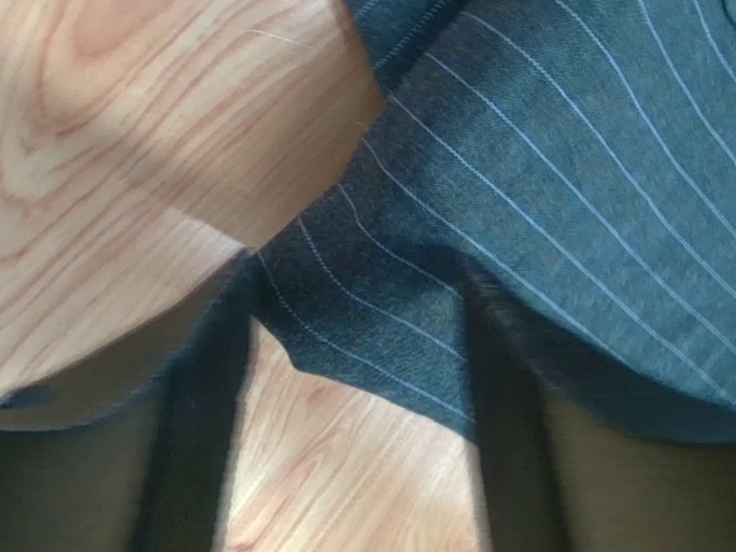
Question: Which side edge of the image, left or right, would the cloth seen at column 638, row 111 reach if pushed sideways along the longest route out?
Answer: left

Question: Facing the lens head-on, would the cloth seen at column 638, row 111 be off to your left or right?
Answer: left

